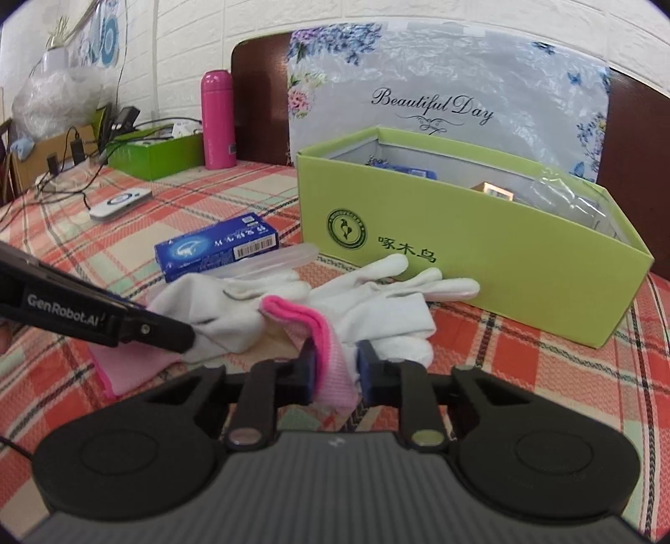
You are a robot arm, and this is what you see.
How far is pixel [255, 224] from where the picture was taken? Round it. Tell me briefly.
Relative to the camera, pixel [255, 224] sits at a depth of 11 in.
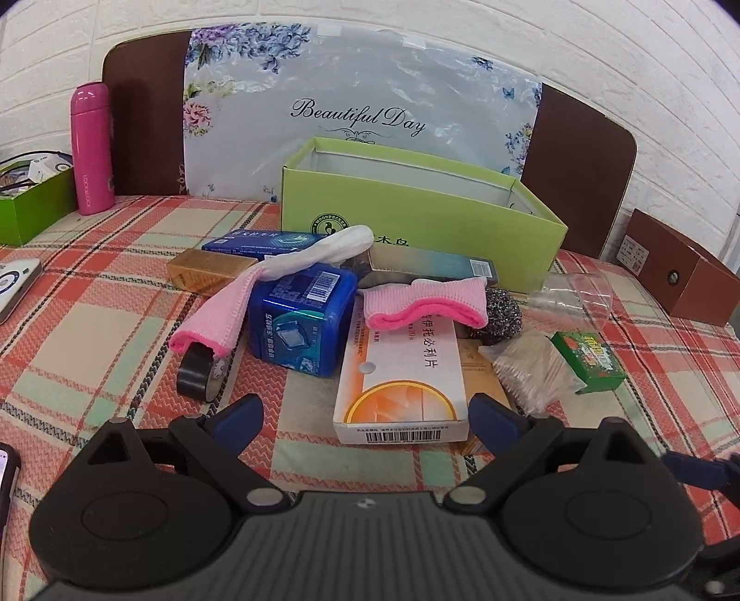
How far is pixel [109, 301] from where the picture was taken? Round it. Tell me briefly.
Relative to the camera, pixel [109, 301] sits at a depth of 9 in.
